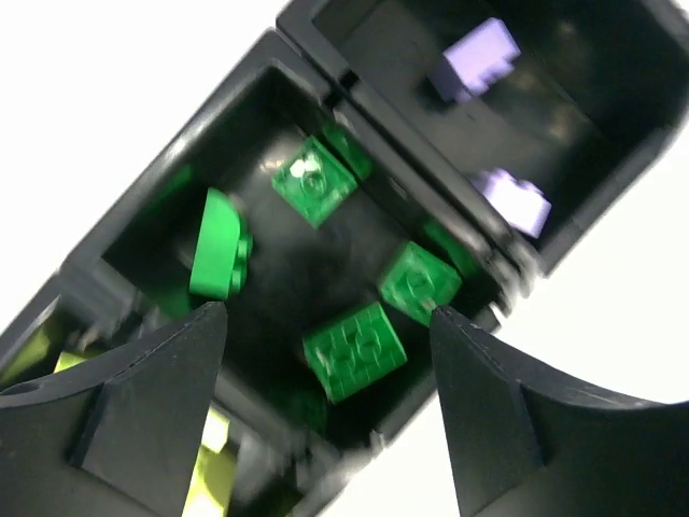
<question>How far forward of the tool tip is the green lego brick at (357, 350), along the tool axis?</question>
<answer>2.5 cm.</answer>
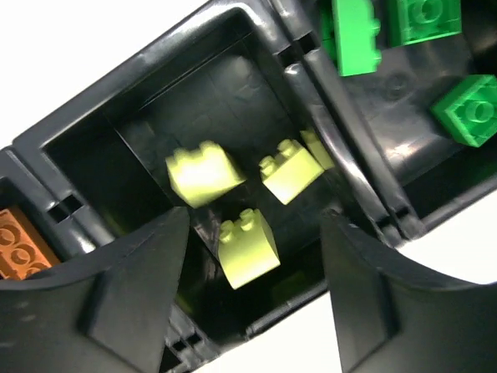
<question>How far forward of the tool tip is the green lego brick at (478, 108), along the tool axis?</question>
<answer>7.6 cm.</answer>
